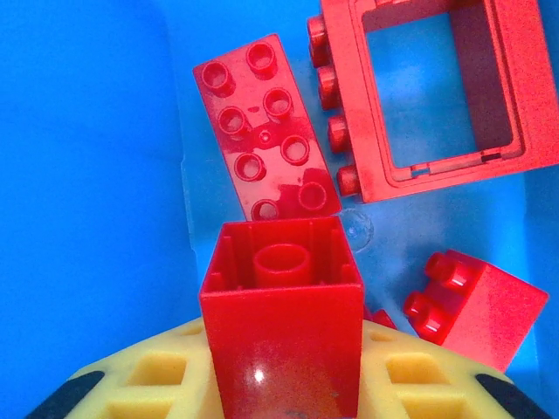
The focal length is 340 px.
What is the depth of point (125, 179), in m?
0.103
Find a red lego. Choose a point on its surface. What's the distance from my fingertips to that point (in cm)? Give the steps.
Where the fingertips would meet: at (288, 338), depth ≈ 9.3 cm
Red lego: at (266, 139), depth ≈ 11.8 cm
Ahead = object depth - fingertip depth = 11.8 - 9.3 = 2.5 cm
Right of the fingertips ≈ -0.7 cm
Down from the fingertips ≈ -5.9 cm
Straight-line distance = √(ahead² + right² + down²) = √(2.5² + (-0.7)² + (-5.9)²) = 6.4 cm
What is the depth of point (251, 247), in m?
0.090
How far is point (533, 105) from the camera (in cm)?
9.6
